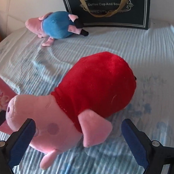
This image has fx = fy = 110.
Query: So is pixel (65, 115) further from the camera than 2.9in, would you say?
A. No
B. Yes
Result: B. Yes
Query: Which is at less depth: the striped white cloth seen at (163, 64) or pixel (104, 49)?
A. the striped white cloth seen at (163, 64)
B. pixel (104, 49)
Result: A. the striped white cloth seen at (163, 64)
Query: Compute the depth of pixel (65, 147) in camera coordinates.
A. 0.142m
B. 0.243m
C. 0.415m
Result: A. 0.142m
